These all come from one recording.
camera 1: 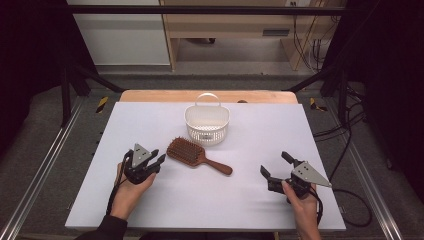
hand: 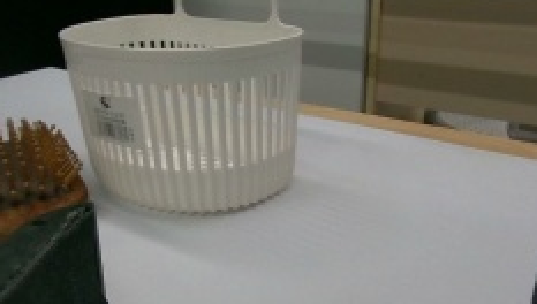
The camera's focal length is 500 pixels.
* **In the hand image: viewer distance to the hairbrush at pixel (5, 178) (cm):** 29.3
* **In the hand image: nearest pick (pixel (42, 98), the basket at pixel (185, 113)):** basket at pixel (185, 113)
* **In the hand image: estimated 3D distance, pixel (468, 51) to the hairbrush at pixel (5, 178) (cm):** 130.5
